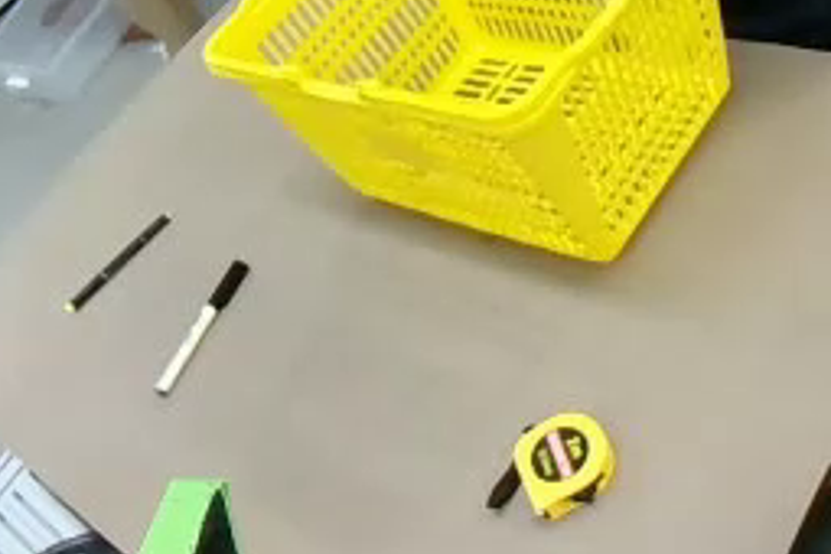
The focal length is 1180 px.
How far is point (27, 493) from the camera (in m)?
1.109
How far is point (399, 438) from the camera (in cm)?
79.4
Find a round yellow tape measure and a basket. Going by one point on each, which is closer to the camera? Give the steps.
Round yellow tape measure: at (562, 464), depth ≈ 70.5 cm
Basket: at (490, 40), depth ≈ 106.1 cm
Depths: 70.5 < 106.1
Closer to the camera: round yellow tape measure
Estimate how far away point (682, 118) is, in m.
0.843
